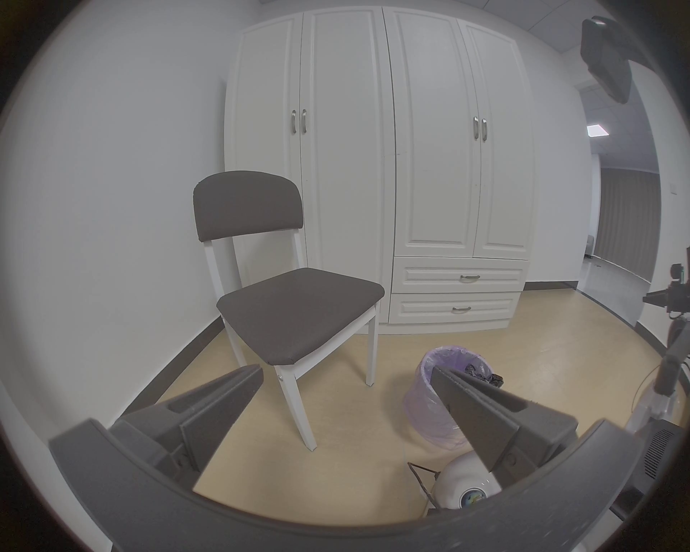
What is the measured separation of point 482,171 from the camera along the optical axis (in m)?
0.648

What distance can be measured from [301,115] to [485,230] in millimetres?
979

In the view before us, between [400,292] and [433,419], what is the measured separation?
0.590m

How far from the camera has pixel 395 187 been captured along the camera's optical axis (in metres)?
0.719

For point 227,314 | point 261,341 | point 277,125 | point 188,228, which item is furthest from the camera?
point 188,228

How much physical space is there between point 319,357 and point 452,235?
760 mm

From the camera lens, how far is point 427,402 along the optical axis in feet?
1.312

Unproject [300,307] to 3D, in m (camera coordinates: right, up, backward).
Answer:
(-0.105, -0.073, -0.434)

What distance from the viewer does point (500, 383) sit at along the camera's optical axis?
349 millimetres

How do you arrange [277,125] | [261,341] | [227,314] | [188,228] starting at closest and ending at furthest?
[261,341], [227,314], [277,125], [188,228]

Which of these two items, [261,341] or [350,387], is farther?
[350,387]

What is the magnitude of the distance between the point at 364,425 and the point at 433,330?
25.38 inches

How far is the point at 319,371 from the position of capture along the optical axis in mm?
766

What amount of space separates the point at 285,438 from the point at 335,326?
0.473 m

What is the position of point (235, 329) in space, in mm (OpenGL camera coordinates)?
(-228, -110, -350)

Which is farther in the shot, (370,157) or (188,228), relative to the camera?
(188,228)

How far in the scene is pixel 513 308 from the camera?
0.861 meters

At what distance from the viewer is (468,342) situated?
87.1 centimetres

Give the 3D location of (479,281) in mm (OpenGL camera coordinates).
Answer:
(688, -27, -824)

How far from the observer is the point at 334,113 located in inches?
24.51

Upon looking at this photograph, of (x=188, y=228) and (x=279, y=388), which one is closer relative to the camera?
(x=279, y=388)

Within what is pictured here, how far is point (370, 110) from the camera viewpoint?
60.8 cm

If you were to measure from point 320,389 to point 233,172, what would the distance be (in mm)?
834
